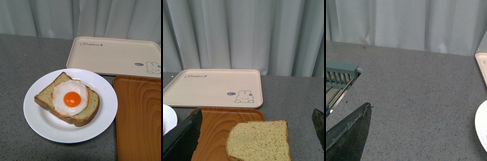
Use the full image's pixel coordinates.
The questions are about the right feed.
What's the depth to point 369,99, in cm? 44.7
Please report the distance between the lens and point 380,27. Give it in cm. 66.9
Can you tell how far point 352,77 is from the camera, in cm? 58.6
